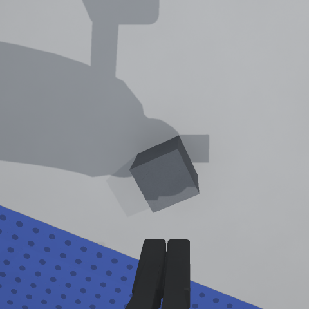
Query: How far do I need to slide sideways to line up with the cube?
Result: Left: 0.4 centimeters
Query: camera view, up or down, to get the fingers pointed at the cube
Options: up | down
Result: up
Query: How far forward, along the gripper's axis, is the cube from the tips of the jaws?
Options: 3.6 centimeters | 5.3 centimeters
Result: 5.3 centimeters
